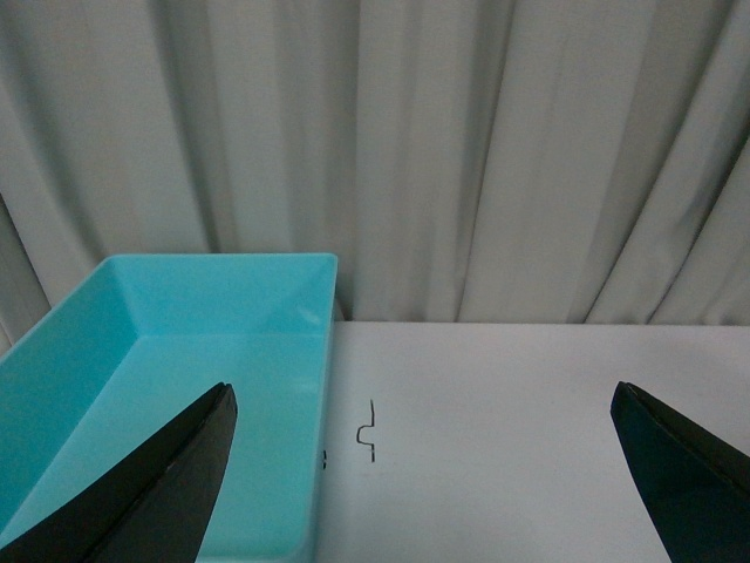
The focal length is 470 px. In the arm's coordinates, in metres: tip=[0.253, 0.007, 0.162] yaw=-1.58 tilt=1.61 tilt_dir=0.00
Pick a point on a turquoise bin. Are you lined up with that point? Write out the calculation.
Turquoise bin: at (152, 387)
Spot straight below the gripper: below the image
Error right in the image ≈ -0.226 m
Error up in the image ≈ 0.284 m
Image right, in the arm's axes = (cos(yaw), sin(yaw)) = (cos(-1.58), sin(-1.58)) = (-0.009, -1.000)
Image up, in the arm's axes = (-sin(yaw), cos(yaw)) = (1.000, -0.009)
Move = error right * image right + error up * image up = -0.226 * (-0.009, -1.000) + 0.284 * (1.000, -0.009) = (0.286, 0.223) m
Target = tip + move = (0.253, 0.007) + (0.286, 0.223) = (0.539, 0.230) m
Distance to move = sqrt(0.286^2 + 0.223^2) = 0.363 m
Lined up (within 0.02 m)? 0.363 >= 0.02, so no
